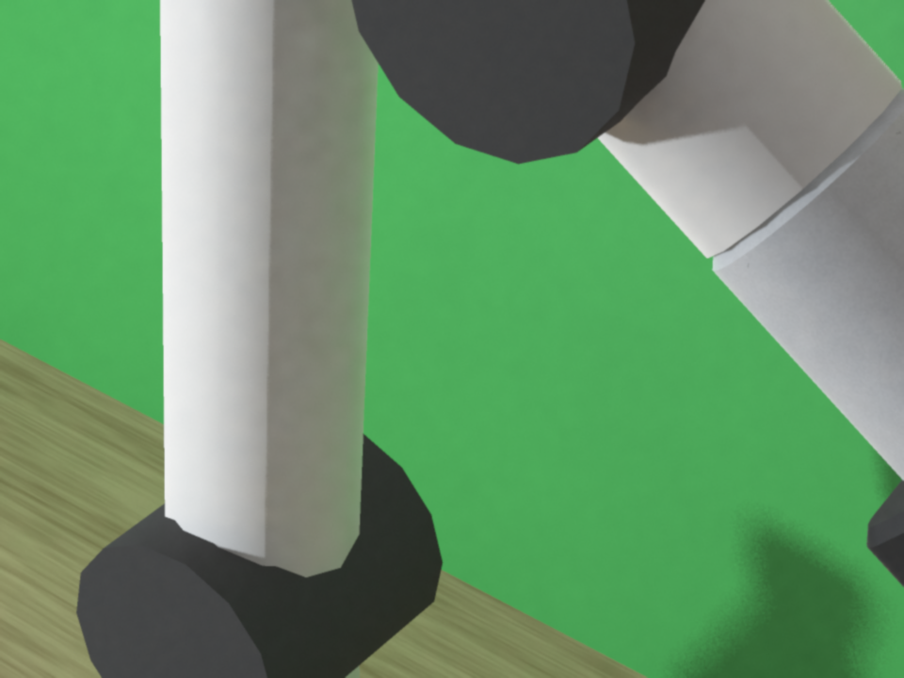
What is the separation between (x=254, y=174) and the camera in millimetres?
736

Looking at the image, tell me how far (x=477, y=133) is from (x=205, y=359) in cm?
18.1

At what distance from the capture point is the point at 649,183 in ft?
2.046

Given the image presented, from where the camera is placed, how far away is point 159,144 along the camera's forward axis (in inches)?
47.14

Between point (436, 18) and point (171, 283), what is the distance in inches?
7.42

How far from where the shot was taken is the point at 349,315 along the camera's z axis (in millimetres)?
776

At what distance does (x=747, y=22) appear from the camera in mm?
601

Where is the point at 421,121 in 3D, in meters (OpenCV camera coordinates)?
(-0.012, -0.082, 1.080)

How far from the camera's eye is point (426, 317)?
3.696ft

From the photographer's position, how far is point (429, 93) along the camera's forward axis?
0.620 metres

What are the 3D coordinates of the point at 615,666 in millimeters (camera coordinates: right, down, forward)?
(65, 130, 1133)

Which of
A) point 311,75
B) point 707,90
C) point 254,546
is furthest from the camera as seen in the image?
point 254,546

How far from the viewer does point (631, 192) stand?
3.345 ft

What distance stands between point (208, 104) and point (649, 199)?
315 millimetres

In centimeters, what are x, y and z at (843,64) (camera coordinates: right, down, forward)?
(8.3, -5.8, 60.7)

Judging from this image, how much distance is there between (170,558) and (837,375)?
253mm

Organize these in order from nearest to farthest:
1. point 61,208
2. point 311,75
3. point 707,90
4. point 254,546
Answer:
point 707,90 < point 311,75 < point 254,546 < point 61,208

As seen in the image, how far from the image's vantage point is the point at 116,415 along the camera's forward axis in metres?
1.289

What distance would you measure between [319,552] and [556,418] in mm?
295

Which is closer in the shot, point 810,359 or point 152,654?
point 810,359

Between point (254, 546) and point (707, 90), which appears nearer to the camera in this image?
point (707, 90)

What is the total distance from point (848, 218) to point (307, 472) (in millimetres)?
238

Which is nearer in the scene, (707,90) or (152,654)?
(707,90)
